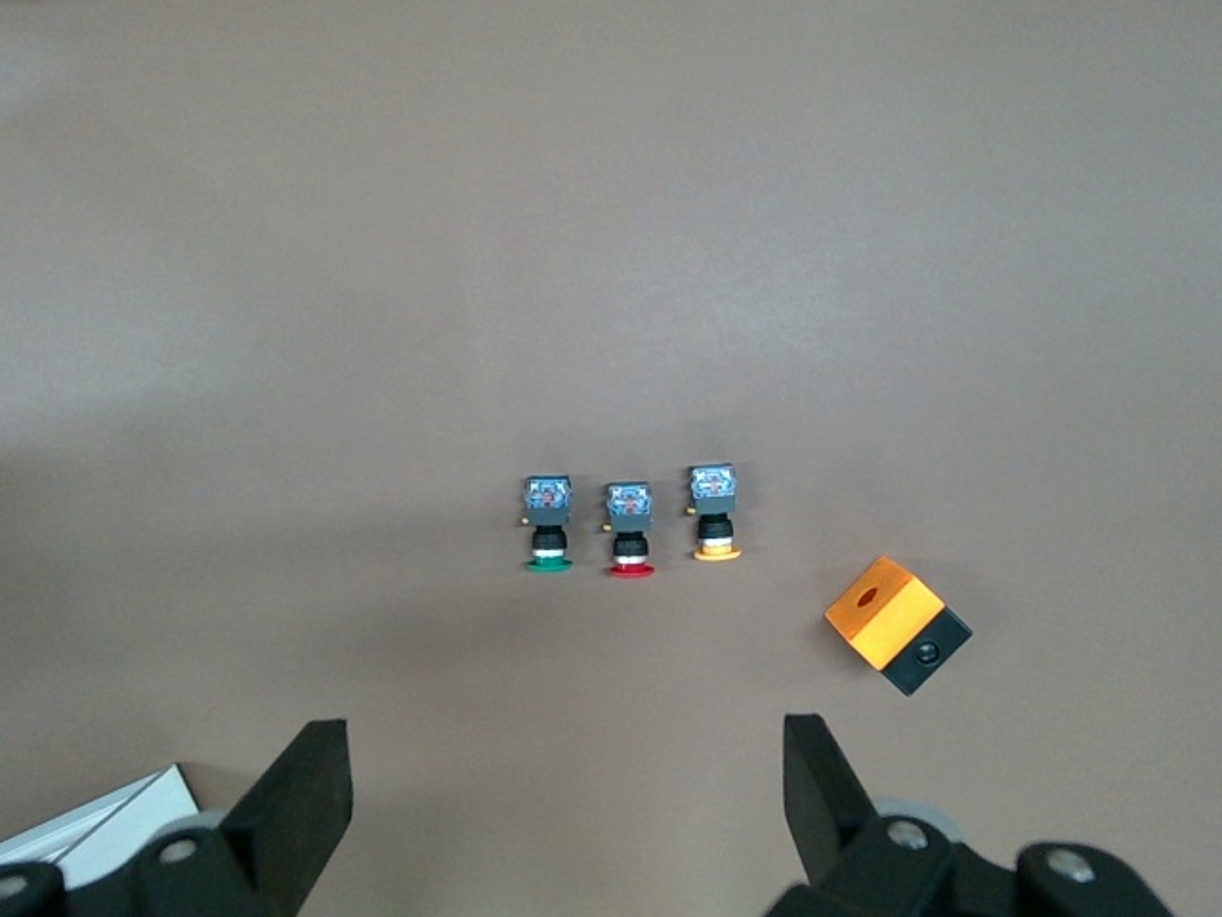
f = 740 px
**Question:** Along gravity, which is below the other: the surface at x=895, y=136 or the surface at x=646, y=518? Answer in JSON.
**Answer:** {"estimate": "surface at x=895, y=136"}

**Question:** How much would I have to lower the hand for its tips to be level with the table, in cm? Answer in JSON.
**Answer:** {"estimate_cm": 46.9}

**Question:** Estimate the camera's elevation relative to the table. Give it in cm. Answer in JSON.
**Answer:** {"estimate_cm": 62.5}

